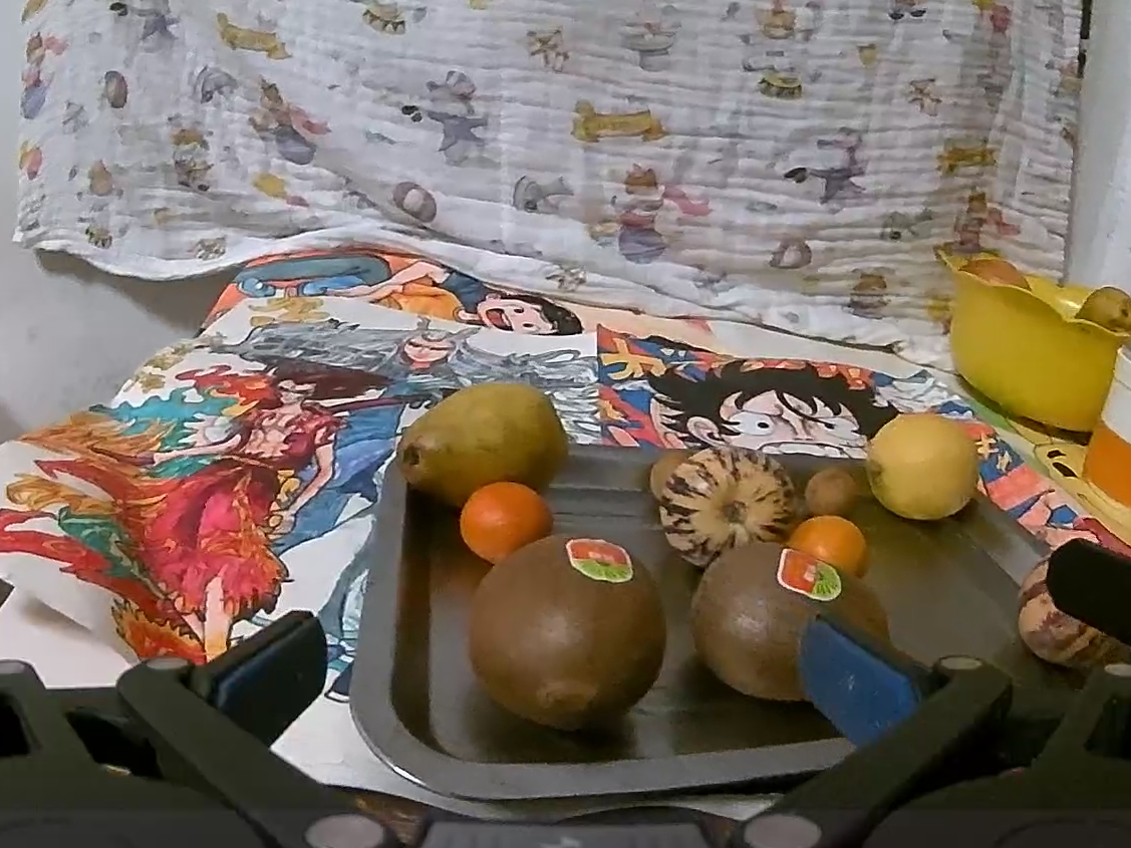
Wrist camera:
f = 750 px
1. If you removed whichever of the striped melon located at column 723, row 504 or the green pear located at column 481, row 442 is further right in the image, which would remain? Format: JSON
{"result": "the green pear"}
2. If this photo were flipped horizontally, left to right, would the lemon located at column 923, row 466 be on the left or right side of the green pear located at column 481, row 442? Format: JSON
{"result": "left"}
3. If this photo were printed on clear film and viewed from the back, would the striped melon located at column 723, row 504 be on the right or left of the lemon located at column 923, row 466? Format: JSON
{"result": "right"}
